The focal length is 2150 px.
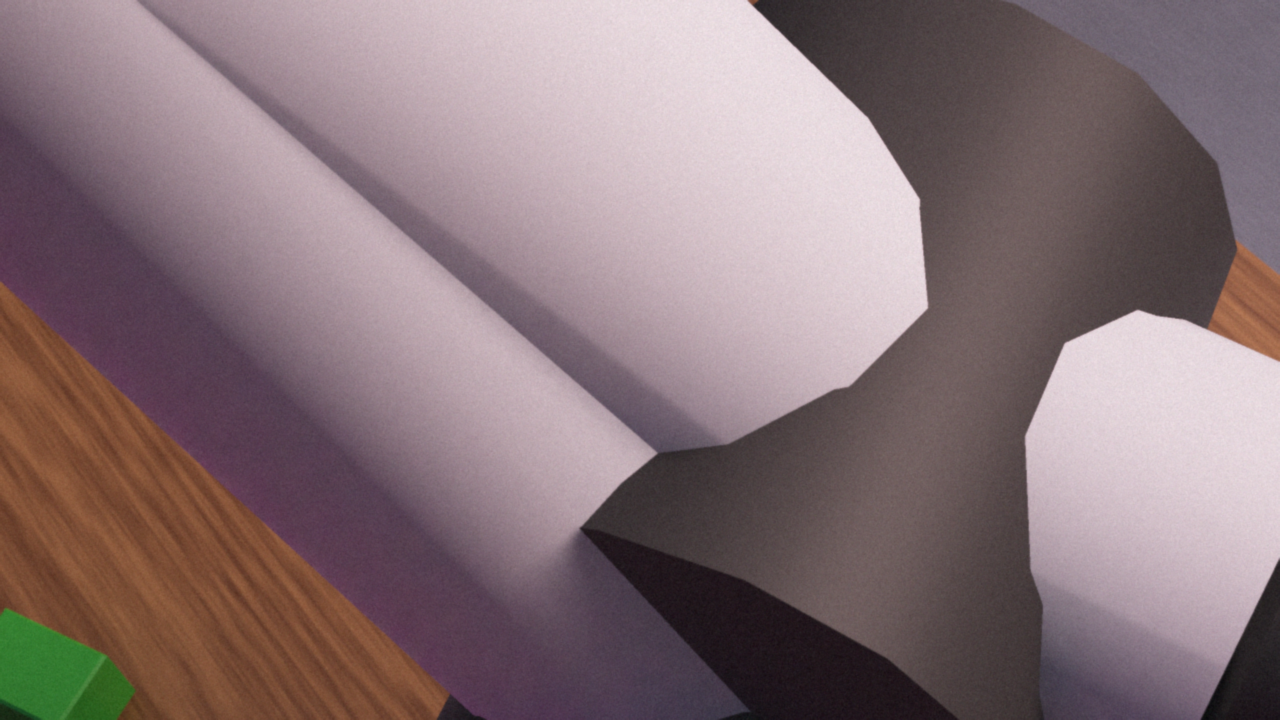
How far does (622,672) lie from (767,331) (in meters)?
0.059

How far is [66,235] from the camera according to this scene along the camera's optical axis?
0.831 feet

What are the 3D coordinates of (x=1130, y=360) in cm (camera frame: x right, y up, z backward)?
(7.1, 0.0, -31.3)

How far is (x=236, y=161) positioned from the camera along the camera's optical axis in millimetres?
248

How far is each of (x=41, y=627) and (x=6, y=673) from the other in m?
0.015

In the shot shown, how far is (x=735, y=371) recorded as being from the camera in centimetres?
29.0

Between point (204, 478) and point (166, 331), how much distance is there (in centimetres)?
37.4

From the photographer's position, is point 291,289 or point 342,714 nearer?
point 291,289

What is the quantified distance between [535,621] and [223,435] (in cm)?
5.3

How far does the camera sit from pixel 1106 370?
311mm

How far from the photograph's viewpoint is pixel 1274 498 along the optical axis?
0.300m

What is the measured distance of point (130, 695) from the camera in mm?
592

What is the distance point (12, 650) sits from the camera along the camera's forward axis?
579mm

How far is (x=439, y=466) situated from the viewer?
0.925 ft

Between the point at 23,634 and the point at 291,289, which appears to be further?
the point at 23,634

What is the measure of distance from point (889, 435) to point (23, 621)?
35.6cm

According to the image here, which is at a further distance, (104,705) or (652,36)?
(104,705)

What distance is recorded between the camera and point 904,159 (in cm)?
31.8

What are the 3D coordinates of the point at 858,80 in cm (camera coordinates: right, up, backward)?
(3.3, 4.2, -32.7)

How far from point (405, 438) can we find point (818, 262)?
0.061 m

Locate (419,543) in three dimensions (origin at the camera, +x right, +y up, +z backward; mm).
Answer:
(-30, -25, -291)
